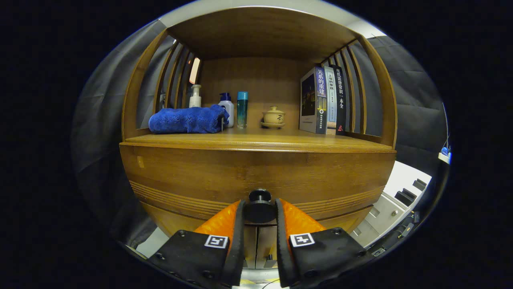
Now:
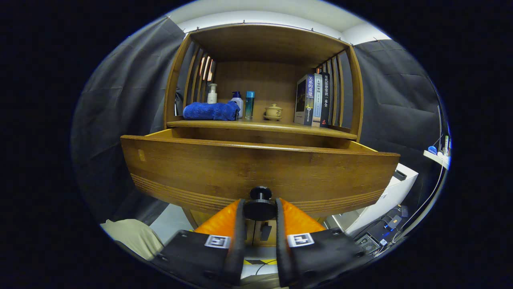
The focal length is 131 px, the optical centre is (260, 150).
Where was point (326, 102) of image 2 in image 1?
[341, 102]
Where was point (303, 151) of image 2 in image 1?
moved
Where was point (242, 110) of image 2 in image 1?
[233, 117]
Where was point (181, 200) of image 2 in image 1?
moved
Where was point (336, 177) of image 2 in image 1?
moved
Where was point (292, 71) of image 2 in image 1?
[293, 67]
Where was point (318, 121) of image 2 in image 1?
[333, 127]
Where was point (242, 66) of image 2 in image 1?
[232, 63]
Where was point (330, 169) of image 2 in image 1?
moved
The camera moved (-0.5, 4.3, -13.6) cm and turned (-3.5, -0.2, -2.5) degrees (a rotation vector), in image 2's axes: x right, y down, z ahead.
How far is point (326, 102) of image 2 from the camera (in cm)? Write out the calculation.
Same point in image 1: (341, 102)
Lens distortion: too large to triangulate
Depth ≈ 44.6 cm
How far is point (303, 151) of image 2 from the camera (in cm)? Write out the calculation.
Same point in image 1: it moved, so can't triangulate
Depth ≈ 14.6 cm
